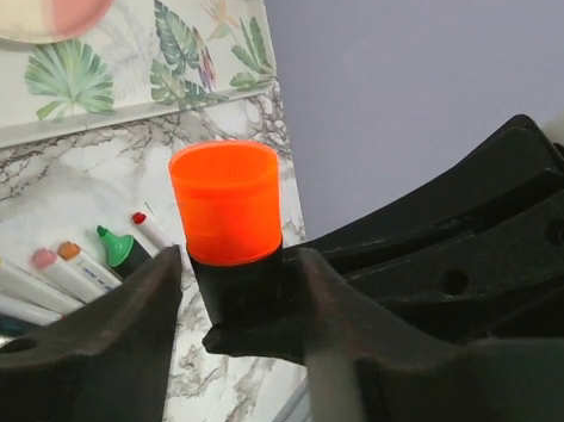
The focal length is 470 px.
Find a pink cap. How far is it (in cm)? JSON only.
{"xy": [44, 259], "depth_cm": 27.6}
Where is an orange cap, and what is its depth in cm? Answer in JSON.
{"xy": [224, 179], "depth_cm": 11.9}
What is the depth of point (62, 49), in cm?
30.4
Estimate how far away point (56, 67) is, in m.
0.299
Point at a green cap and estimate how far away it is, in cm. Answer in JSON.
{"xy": [118, 247], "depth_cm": 32.1}
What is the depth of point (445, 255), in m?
0.148
